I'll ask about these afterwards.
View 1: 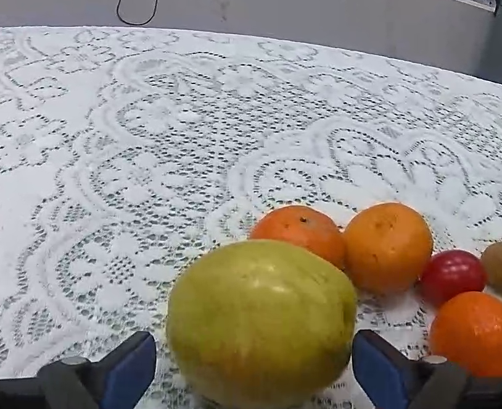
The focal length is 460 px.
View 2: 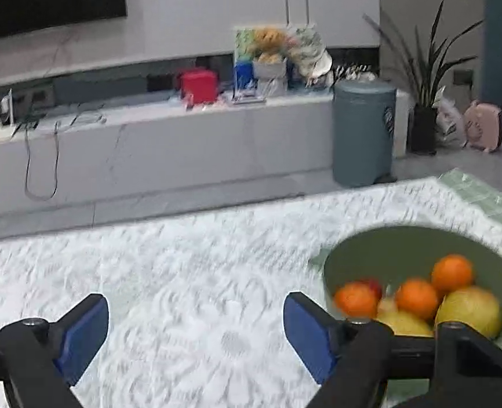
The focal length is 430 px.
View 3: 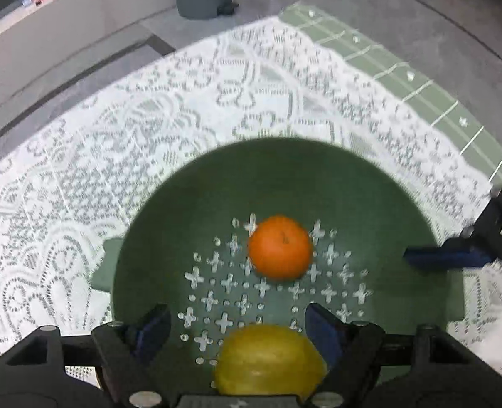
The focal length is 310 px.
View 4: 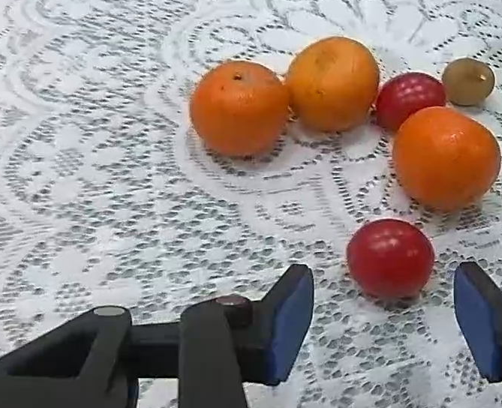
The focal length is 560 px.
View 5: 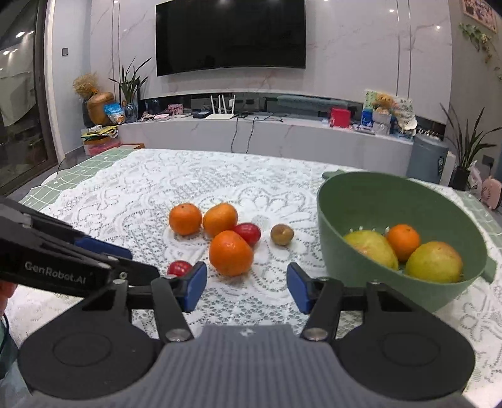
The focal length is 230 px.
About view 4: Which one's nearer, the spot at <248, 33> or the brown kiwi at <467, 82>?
brown kiwi at <467, 82>
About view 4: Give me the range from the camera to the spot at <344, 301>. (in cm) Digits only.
21.2
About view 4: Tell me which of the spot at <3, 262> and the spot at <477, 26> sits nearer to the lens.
spot at <3, 262>
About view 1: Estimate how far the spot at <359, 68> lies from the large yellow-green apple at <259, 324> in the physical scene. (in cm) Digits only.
36.4
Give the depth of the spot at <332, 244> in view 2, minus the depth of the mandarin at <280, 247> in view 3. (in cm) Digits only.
35.7
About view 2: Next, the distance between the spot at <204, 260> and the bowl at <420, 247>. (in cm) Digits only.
26.3
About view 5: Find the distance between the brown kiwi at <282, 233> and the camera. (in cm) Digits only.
27.2
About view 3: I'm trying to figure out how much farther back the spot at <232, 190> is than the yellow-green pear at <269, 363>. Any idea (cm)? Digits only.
6.9
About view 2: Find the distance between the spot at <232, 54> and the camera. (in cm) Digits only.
183.2
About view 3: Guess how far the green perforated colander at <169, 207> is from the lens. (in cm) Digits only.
19.5
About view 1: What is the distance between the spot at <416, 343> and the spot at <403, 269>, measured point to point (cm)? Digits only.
3.7
